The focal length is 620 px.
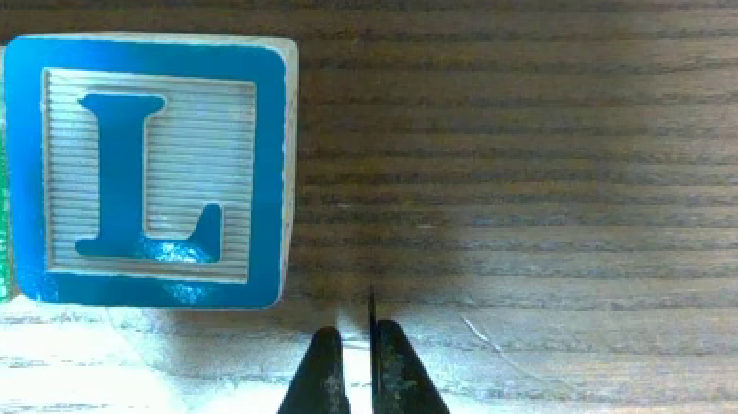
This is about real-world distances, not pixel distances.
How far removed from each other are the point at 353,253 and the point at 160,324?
0.034m

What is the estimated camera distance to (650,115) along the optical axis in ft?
0.327

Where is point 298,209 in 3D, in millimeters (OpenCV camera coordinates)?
(-11, 0, 100)

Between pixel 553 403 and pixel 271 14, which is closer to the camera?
pixel 271 14

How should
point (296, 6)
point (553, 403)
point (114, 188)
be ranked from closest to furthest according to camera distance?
1. point (114, 188)
2. point (296, 6)
3. point (553, 403)

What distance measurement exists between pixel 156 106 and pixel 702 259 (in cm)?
9.1

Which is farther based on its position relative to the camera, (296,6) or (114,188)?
(296,6)

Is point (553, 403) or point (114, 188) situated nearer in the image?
point (114, 188)

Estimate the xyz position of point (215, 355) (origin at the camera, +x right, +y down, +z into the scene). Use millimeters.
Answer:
(-26, 25, 106)

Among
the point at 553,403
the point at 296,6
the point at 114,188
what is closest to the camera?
the point at 114,188

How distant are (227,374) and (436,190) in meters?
0.047

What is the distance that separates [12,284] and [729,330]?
0.366 feet

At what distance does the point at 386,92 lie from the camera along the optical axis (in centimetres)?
9.6

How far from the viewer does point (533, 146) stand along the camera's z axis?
0.327ft

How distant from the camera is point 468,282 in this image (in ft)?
0.346

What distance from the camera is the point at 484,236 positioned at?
4.07 inches

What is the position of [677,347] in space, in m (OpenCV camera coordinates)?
(0.053, 0.024, 0.112)

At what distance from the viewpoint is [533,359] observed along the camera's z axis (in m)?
0.110

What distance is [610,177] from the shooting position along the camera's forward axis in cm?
10.2

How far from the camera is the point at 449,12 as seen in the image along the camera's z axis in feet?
0.305

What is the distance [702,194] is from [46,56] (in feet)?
0.323

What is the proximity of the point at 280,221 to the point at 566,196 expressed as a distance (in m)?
0.054

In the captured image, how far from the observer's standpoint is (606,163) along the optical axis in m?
0.101
